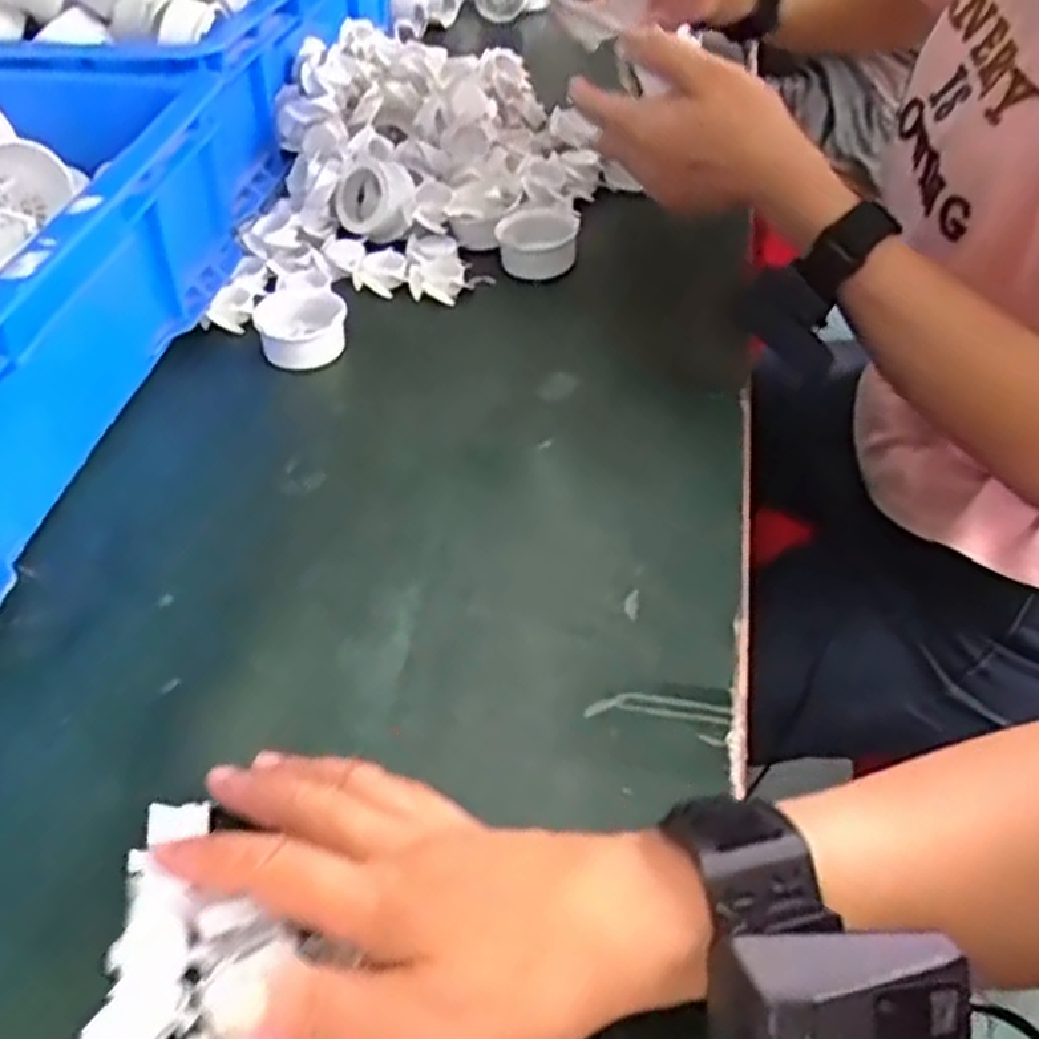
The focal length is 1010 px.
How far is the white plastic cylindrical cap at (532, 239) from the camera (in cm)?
66.1
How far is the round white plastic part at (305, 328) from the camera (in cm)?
60.2
